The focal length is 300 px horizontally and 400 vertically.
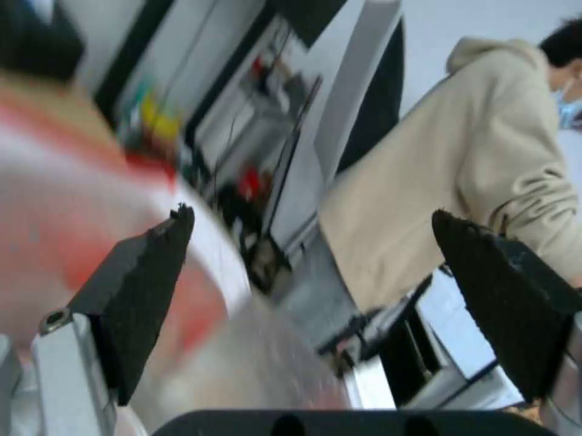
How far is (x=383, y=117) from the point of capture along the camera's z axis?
4.951 ft

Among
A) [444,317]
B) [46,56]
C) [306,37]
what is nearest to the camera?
[46,56]

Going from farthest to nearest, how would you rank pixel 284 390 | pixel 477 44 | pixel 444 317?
pixel 444 317
pixel 477 44
pixel 284 390

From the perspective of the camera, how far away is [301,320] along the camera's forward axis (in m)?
1.01

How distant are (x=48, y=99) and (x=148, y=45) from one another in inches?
14.07

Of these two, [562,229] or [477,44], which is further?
[477,44]

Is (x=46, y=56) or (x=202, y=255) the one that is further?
(x=46, y=56)

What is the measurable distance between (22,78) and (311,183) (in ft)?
7.67

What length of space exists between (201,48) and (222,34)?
0.298 ft

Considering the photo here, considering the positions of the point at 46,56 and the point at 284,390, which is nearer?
the point at 284,390

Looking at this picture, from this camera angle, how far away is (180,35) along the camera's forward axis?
0.96 metres

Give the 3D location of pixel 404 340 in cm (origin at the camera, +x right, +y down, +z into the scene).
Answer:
(66.8, 54.4, 173.0)

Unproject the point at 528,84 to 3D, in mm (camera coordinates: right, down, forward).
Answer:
(547, -233, 667)

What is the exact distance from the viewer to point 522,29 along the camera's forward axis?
2246 millimetres

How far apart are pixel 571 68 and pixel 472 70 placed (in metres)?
0.25

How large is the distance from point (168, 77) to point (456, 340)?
9.239ft

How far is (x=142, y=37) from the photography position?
82.0 cm

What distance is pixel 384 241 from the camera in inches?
33.28

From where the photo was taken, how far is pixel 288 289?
1.02 meters

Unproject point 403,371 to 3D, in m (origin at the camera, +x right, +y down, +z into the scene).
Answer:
(0.634, 0.656, 1.657)

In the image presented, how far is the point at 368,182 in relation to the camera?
86.4 centimetres

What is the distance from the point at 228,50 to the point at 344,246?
75.9 cm

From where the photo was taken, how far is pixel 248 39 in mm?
1199
